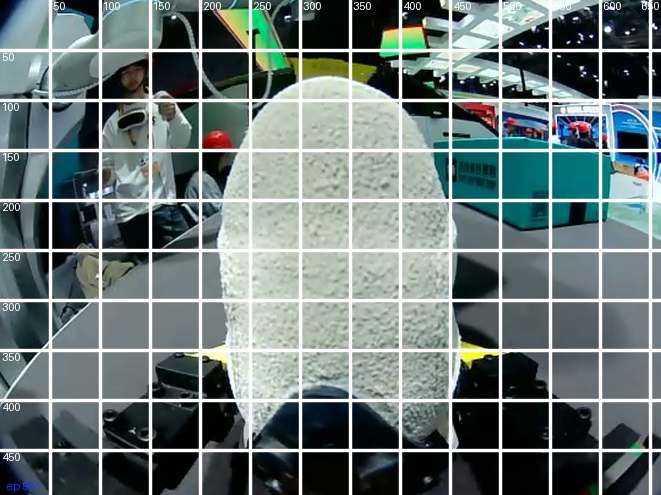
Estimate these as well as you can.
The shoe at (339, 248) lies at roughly 6cm from the camera.
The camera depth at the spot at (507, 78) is 414cm.
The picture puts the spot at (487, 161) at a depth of 38cm.
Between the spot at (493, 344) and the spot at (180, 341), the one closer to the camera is the spot at (493, 344).
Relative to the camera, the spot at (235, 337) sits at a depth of 6cm.
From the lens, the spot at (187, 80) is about 237cm away.
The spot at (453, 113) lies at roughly 230cm from the camera.
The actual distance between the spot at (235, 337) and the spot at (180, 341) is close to 15cm.
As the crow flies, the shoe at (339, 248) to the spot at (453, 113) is 297cm.
